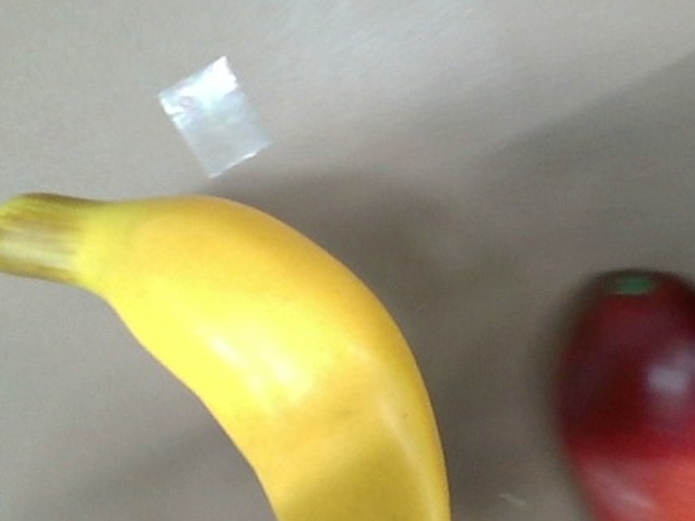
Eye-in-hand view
**How much is the distance from point (614,451) to the banana at (317,427)?**
10.9 centimeters

**Could you estimate how far point (621,395) is from the camera?**
19.0 centimeters

